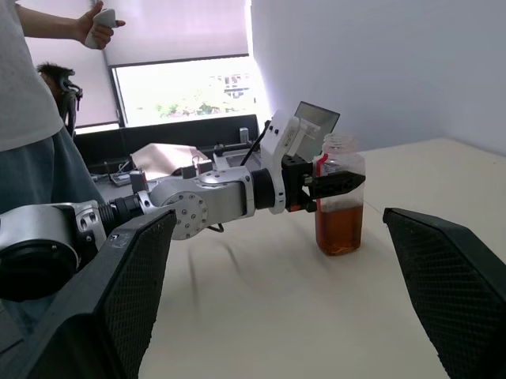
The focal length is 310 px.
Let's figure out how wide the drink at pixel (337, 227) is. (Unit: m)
0.058 m
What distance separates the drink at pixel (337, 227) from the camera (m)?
0.399 m
